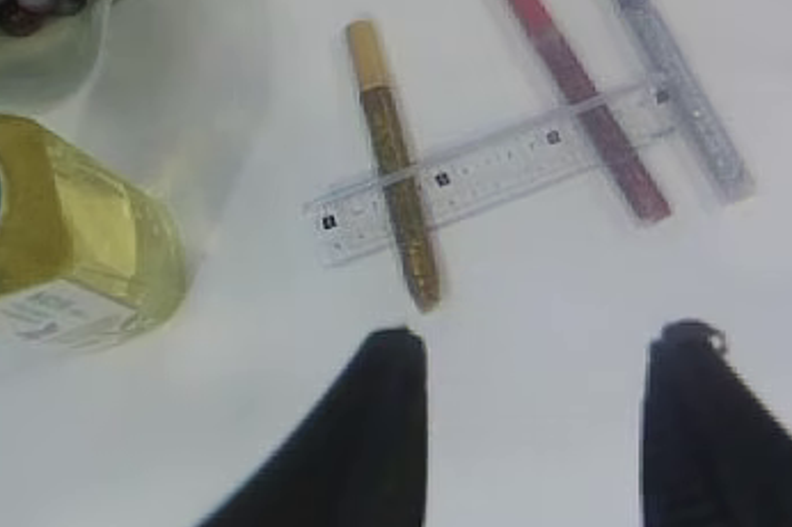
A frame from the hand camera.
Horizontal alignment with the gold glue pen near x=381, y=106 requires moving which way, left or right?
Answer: Left.
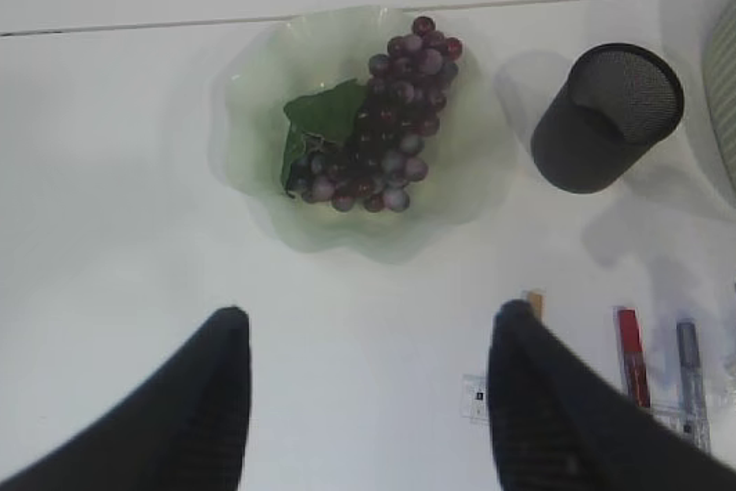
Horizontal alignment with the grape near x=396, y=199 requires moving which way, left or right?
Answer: Right.
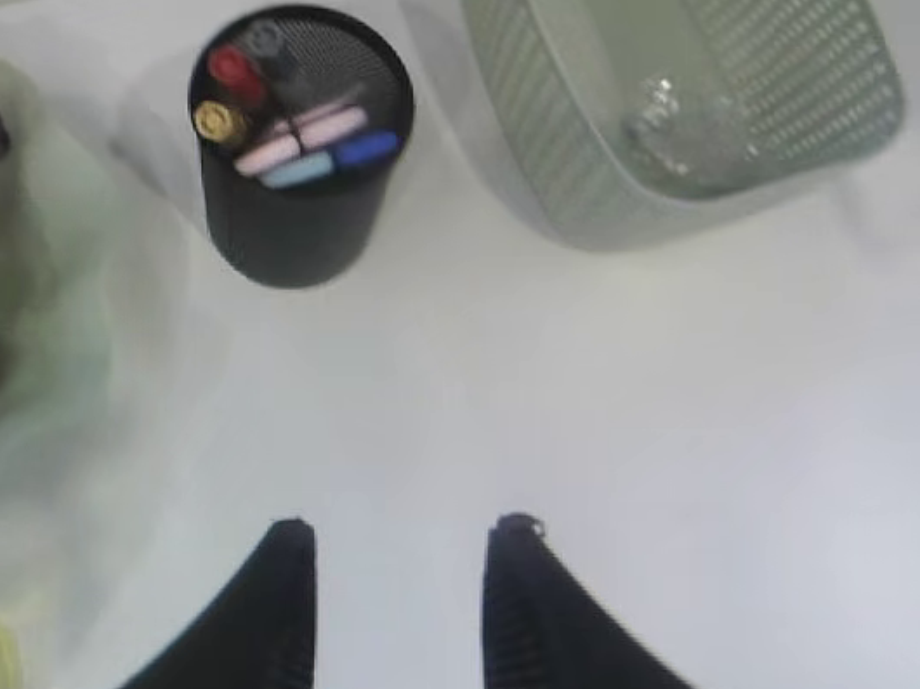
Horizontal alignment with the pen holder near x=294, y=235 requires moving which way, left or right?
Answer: Left.
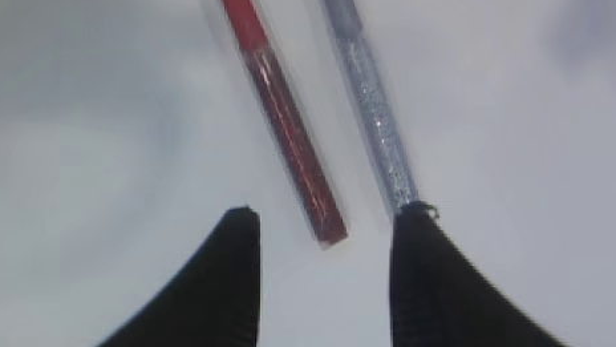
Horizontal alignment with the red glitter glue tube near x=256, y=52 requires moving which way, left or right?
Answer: Left.
